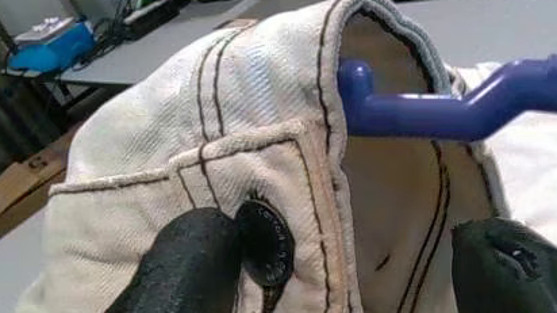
| the dark button estimated length | 1.5 cm |
| depth at the dark button | 9.6 cm |
